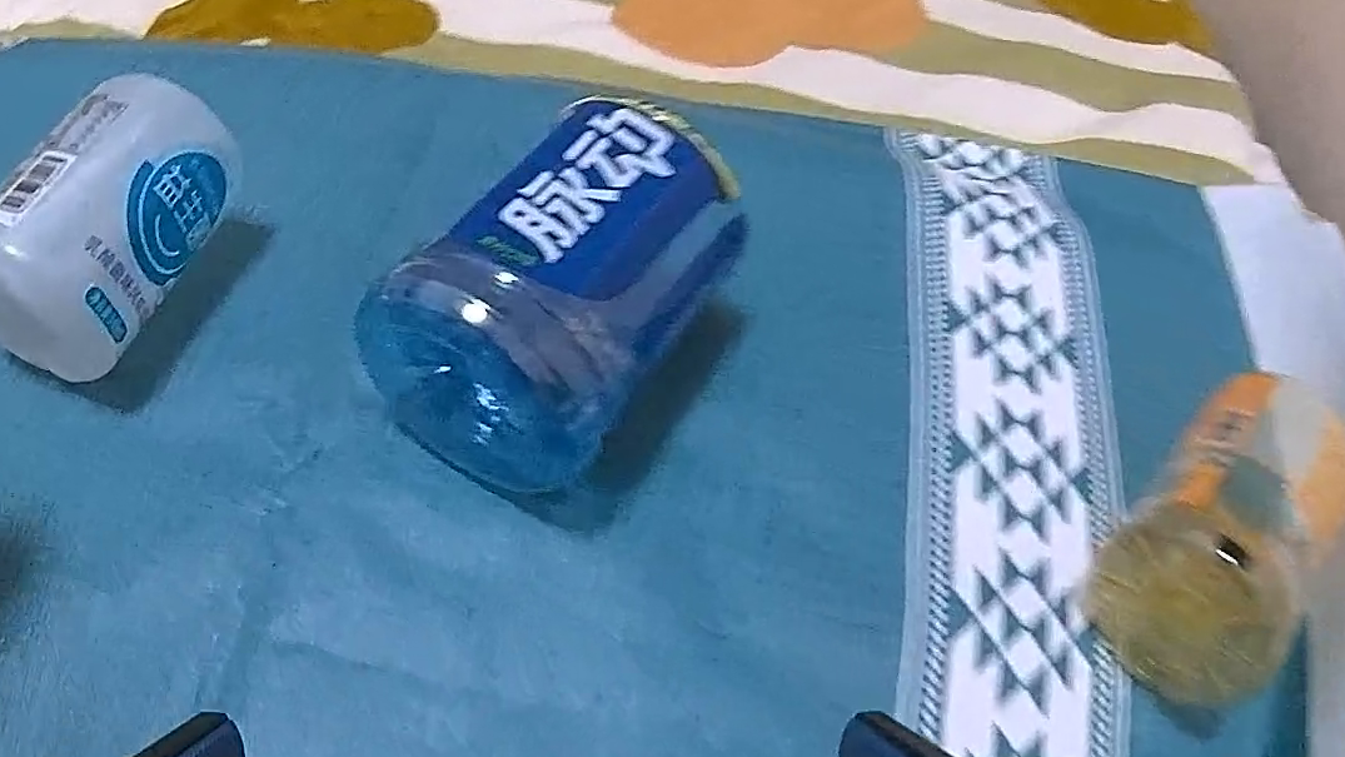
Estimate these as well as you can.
Is the yellow-orange cup @ (1229, 534)'s center x pixel coordinate greater than the white cup @ (103, 228)'s?
(A) no
(B) yes
Answer: (B) yes
If the blue cup @ (559, 297) slides right in the image, does the sideways gap between it and the white cup @ (103, 228) get smaller?
(A) no
(B) yes
Answer: (A) no
Which side should I shove the teal cloth @ (297, 534) from, right or left, so it slides out of the frame across the closer side edge?
(A) right
(B) left
Answer: (A) right
Should the operator aim the camera further right or left to push the yellow-orange cup @ (1229, 534) out of the frame sooner?
(A) left
(B) right
Answer: (A) left
